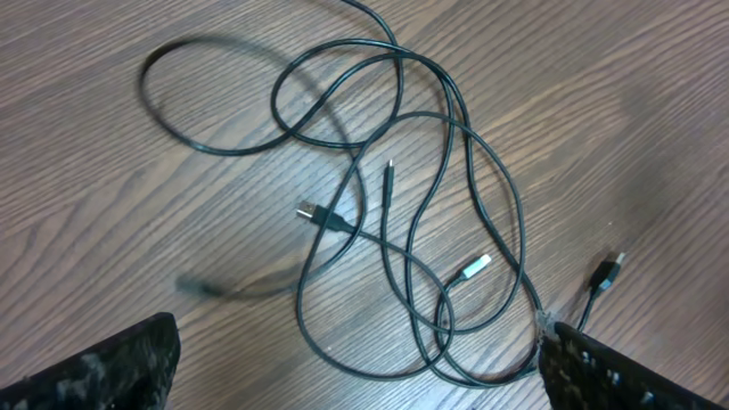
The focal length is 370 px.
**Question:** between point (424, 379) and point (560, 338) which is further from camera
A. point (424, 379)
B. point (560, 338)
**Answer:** A

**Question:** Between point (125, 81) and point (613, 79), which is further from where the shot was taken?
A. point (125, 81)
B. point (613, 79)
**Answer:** B

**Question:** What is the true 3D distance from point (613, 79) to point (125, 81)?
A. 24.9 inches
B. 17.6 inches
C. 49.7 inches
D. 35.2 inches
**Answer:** B

